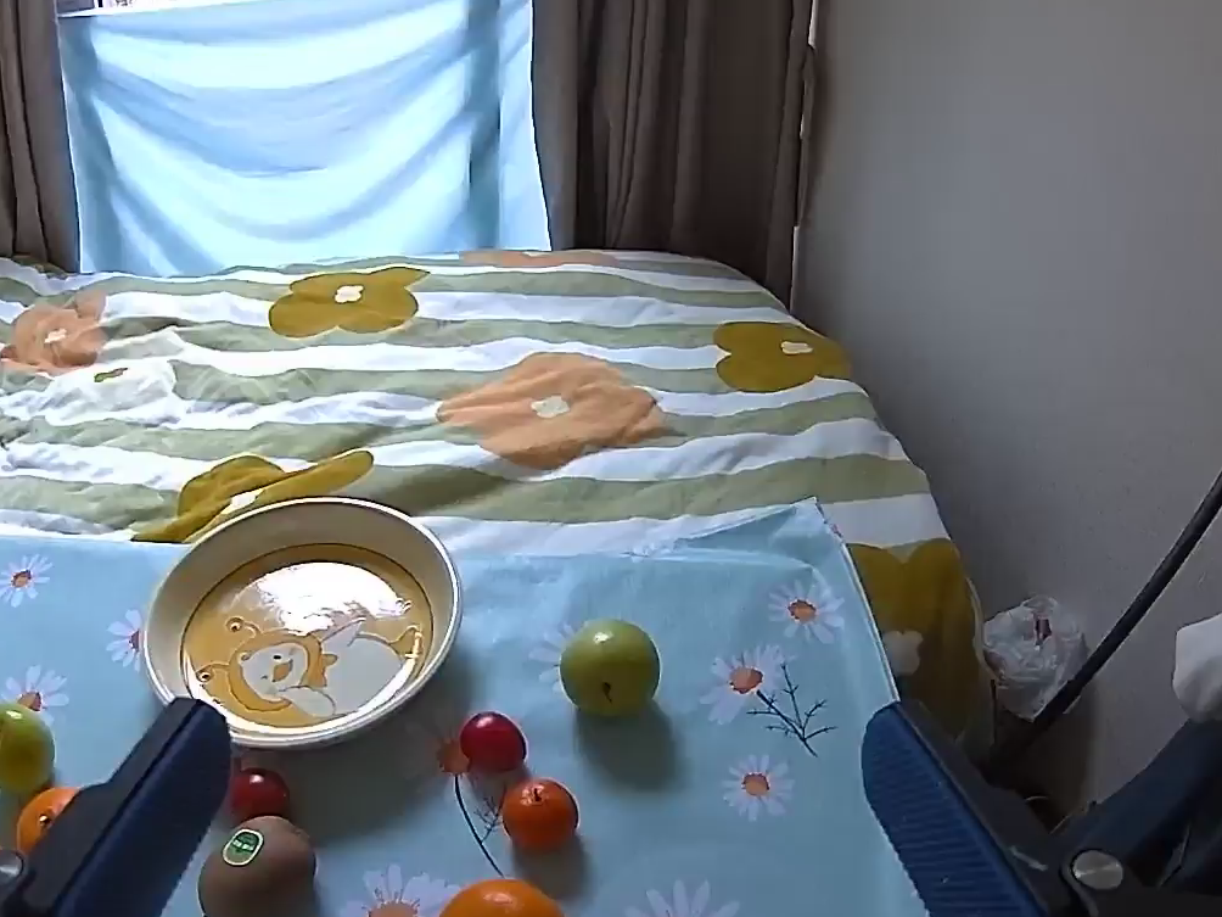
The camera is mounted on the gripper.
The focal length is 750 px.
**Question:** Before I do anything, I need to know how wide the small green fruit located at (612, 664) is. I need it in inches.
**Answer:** 2.1 in

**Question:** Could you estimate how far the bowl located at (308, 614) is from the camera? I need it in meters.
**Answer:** 0.460 m

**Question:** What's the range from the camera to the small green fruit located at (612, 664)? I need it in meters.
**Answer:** 0.389 m

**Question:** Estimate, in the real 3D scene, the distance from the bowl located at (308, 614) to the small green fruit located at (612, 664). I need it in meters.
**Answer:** 0.200 m

